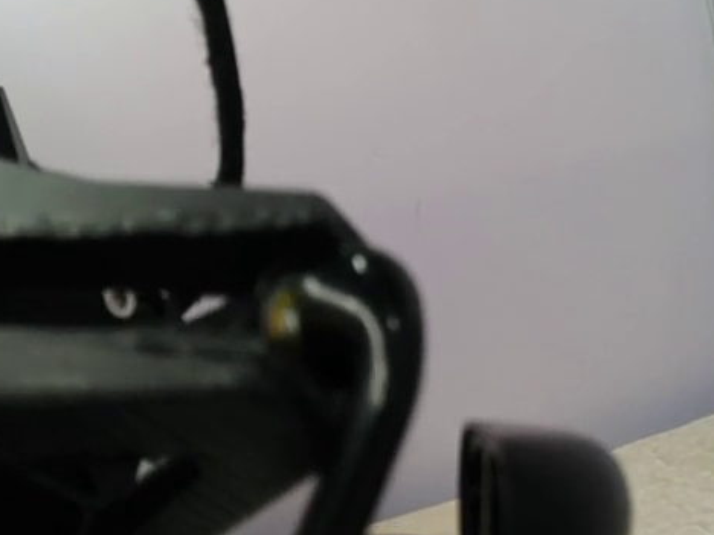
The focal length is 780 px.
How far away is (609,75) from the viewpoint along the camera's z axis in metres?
0.823

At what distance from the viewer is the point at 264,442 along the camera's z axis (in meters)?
0.078

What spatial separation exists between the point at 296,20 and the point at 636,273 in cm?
46.6

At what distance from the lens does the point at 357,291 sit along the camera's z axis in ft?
0.244

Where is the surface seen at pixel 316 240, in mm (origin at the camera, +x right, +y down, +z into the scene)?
(-4, -3, 81)

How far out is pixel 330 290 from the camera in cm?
7.3

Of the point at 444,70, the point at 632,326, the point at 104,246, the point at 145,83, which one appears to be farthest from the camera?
the point at 632,326

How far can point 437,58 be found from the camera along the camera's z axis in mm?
781

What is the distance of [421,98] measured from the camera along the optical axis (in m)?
0.782

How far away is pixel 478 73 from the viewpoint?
79.1 cm

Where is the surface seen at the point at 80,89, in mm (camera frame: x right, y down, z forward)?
(-266, -172, 716)

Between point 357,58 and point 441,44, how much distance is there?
89 mm

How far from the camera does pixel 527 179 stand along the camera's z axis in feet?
2.676

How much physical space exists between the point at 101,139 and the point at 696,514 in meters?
0.653

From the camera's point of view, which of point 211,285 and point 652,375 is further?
point 652,375

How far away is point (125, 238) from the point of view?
8.1 centimetres

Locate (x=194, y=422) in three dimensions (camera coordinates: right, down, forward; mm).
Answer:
(-17, 16, 77)

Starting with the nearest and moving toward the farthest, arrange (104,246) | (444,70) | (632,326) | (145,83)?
(104,246), (145,83), (444,70), (632,326)

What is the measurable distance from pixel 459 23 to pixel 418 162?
151 mm

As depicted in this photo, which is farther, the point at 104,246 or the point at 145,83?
the point at 145,83

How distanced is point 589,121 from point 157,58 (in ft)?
1.503

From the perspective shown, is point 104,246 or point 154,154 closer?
point 104,246

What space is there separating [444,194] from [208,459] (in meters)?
0.731
